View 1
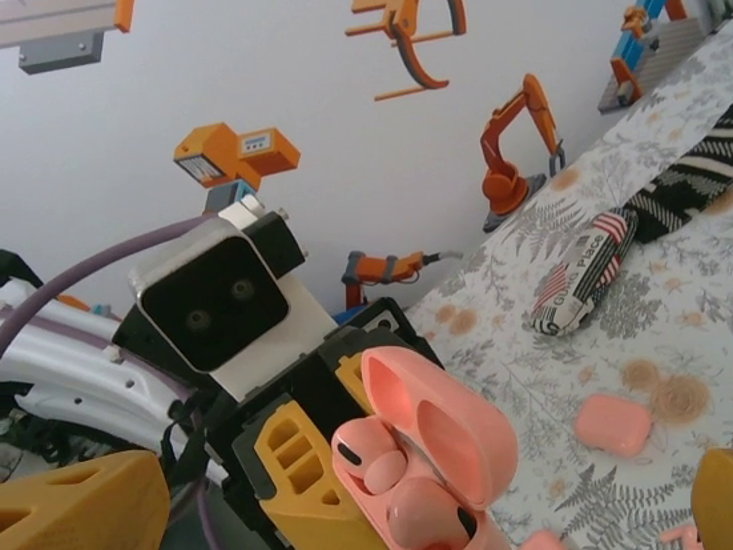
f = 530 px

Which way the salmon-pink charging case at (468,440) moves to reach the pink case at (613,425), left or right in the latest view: right.
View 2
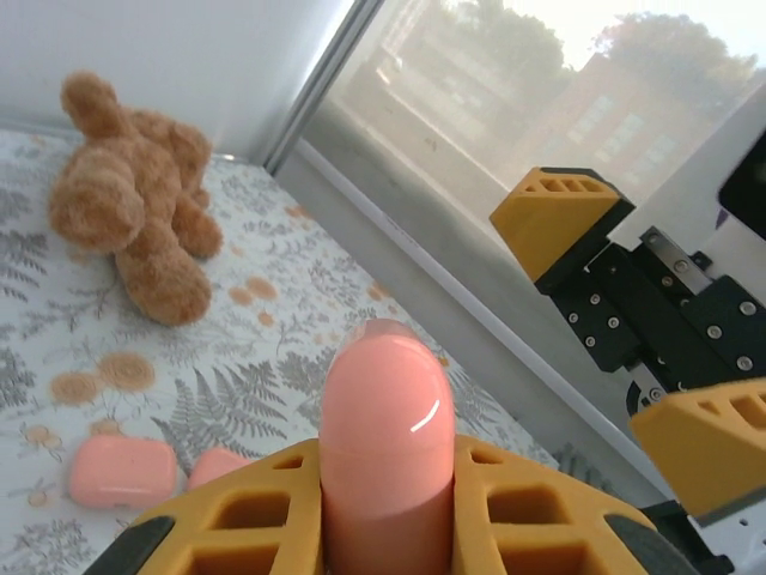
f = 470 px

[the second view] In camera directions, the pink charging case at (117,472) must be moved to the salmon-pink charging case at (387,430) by 15.8cm right, 9.1cm up and 21.4cm back.
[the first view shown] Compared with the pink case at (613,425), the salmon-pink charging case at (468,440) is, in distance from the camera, closer.
